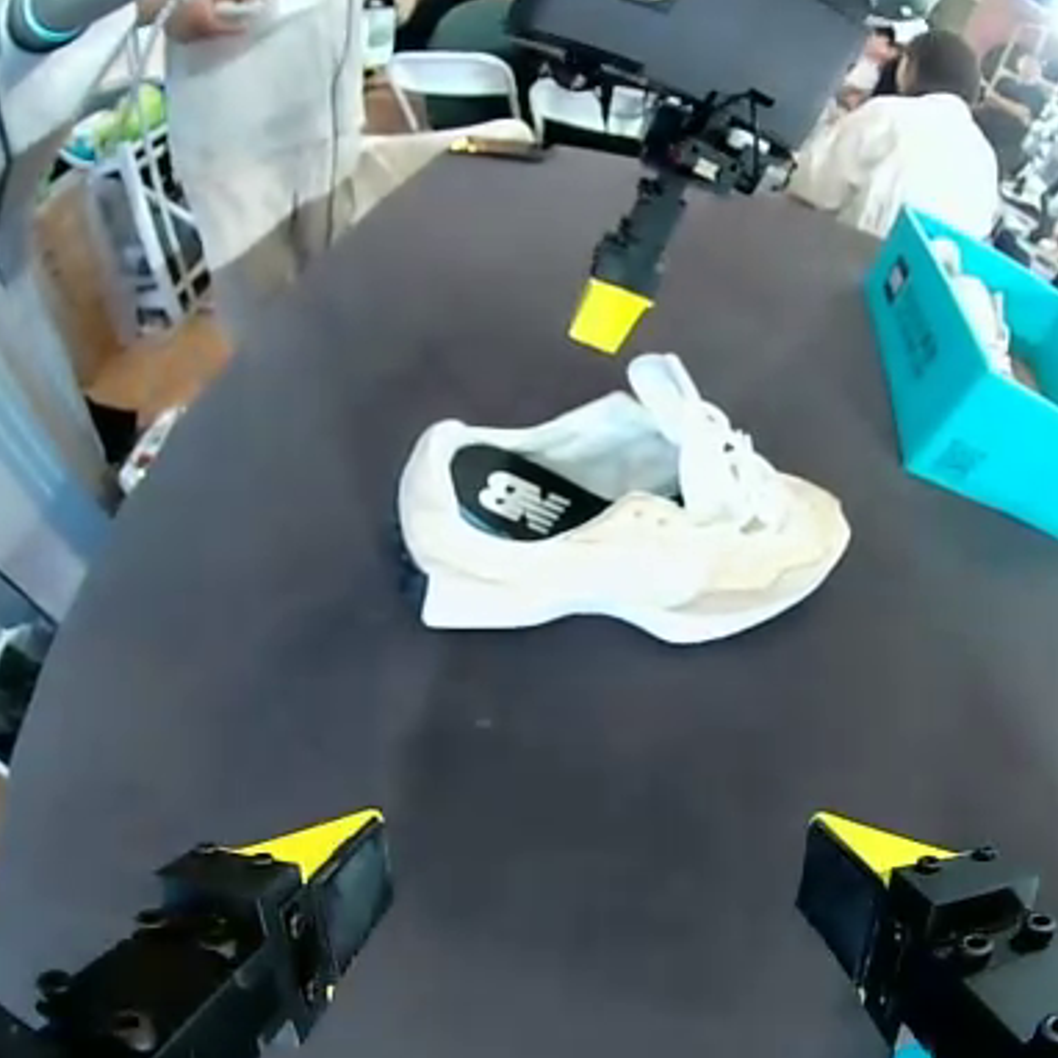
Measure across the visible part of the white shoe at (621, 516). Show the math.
Real span ≈ 20.7 cm
Edge pixels: (431, 578), (771, 468)
Span in pixels = √((771 − 431)² + (578 − 468)²) = 357 px
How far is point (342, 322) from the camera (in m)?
0.469
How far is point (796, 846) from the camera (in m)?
0.321
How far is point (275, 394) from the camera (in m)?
0.421
